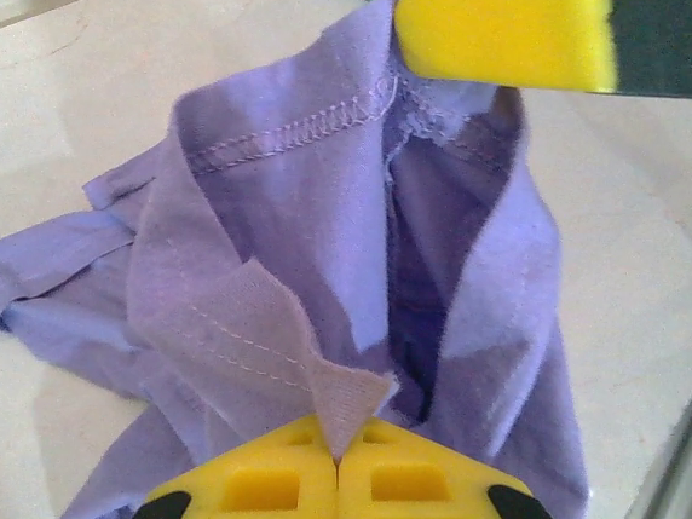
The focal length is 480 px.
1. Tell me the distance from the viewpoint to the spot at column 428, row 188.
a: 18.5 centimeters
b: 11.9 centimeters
b
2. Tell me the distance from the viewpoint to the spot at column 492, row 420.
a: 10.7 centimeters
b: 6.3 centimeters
a
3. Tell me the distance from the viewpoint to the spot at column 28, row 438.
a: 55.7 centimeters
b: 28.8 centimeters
b
